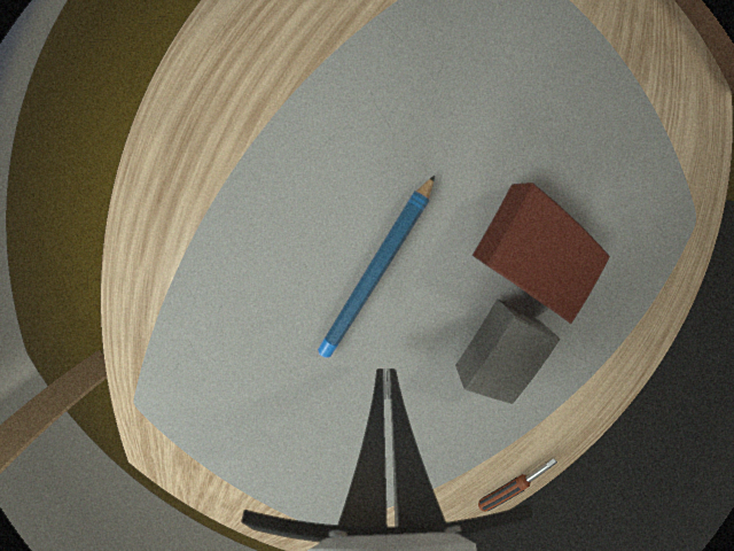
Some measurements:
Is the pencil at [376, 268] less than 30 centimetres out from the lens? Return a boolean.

true

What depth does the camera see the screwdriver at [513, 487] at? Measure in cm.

18.5 centimetres

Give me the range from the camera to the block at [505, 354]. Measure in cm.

12.5 centimetres

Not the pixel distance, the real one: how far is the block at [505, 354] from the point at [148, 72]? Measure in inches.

63.6 inches

